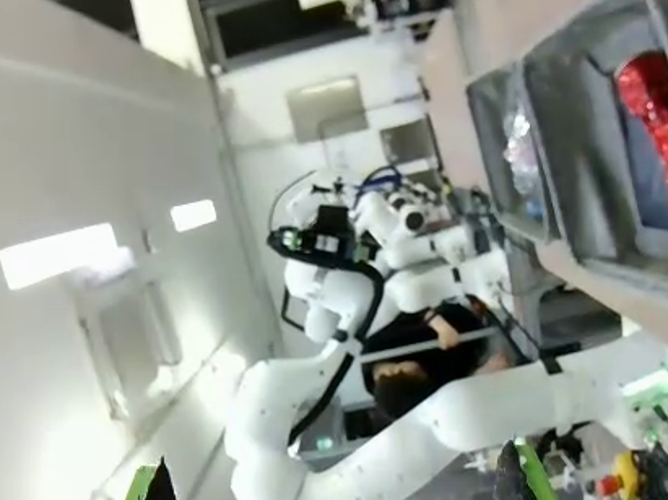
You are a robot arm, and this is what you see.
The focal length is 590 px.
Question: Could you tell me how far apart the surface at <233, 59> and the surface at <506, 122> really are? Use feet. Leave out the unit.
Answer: 20.7

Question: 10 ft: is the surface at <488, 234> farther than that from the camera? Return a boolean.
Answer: False

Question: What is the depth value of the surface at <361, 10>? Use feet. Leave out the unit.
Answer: 18.5

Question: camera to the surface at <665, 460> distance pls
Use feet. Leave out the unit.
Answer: 2.5

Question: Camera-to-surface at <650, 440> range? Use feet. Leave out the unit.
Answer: 2.6

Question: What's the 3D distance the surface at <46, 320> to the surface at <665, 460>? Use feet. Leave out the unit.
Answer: 8.3

